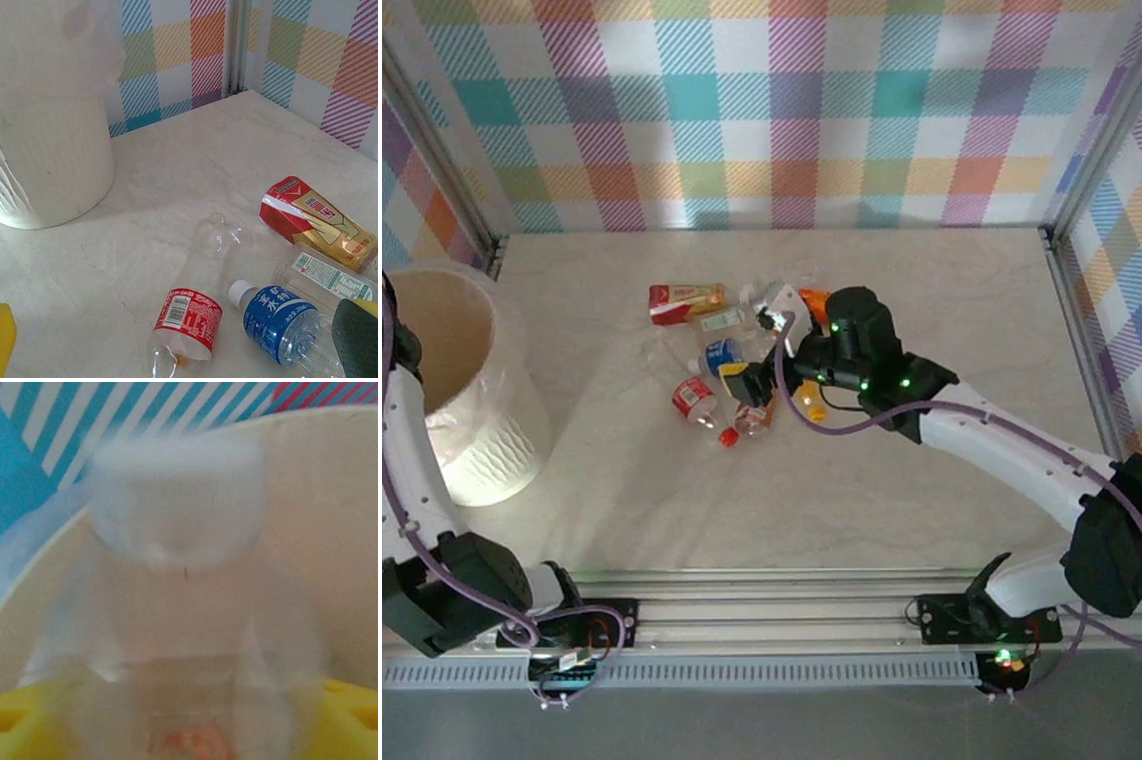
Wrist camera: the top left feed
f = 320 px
What is the separation between the fingertips and the bin at pixel (25, 155)?
A: 34.9 cm
B: 20.0 cm
A
Are the gripper fingertips closer than 58 cm to the red-and-gold pack at pixel (320, 225)?
A: Yes
B: No
A
Quick one: fingertip distance to the white-green label at pixel (328, 278)?
A: 71.3 cm
B: 45.5 cm
C: 18.6 cm
D: 29.1 cm
D
